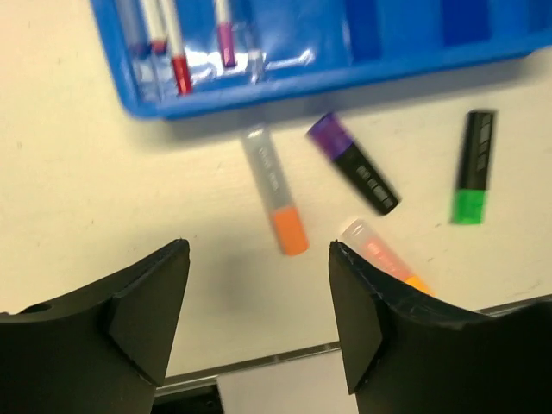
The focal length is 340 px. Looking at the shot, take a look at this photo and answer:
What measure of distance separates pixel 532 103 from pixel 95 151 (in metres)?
0.397

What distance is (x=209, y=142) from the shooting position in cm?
28.9

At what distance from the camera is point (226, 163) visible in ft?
0.965

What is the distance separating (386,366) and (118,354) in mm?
64

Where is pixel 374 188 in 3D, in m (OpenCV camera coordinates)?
(0.093, -0.019, 0.300)

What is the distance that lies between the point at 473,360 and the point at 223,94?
0.188 metres

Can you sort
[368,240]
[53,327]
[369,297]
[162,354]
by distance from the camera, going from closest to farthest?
[53,327], [369,297], [162,354], [368,240]

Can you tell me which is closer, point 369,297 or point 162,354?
point 369,297

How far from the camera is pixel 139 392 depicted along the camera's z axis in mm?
96

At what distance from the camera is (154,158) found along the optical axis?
287mm

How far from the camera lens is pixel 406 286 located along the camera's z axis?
0.093m

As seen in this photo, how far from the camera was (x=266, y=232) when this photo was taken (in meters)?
0.310

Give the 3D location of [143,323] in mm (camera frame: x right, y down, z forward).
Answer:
(-37, 33, 99)

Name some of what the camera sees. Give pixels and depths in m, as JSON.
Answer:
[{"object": "red cap", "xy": [182, 77], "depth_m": 0.262}, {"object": "purple pen", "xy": [224, 33], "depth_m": 0.267}, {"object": "blue tray", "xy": [362, 69], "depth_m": 0.208}]

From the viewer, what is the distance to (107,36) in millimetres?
190

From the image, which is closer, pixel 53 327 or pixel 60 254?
pixel 53 327

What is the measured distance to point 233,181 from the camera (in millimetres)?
298

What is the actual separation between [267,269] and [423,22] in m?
0.253
